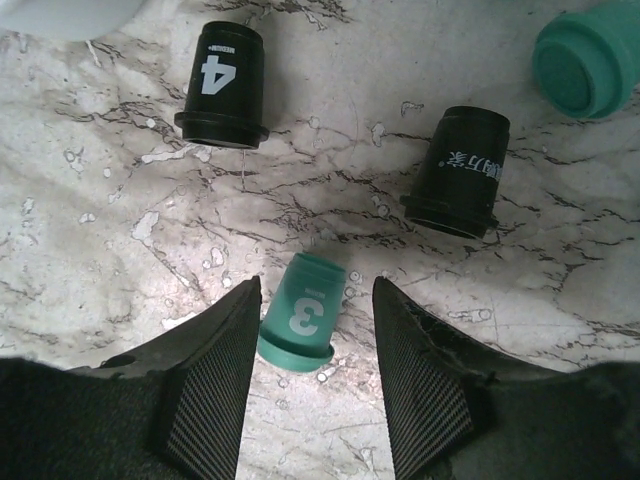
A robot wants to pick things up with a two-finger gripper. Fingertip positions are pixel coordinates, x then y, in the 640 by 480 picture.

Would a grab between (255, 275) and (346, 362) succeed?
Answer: Yes

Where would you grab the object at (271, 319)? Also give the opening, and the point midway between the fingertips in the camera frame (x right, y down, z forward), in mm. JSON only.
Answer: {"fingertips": [[254, 287], [365, 313]], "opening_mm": 51, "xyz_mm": [-6, 26, 176]}

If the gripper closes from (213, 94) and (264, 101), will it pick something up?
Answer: No

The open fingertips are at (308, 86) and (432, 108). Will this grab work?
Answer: No

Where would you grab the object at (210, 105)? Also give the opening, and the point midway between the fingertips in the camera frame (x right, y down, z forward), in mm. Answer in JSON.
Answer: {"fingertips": [[183, 83], [299, 96]], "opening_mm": 50, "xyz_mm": [-34, -62, 160]}

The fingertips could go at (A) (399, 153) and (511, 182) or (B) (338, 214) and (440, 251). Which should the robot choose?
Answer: A

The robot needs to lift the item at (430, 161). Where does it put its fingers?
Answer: [[389, 153], [520, 184]]

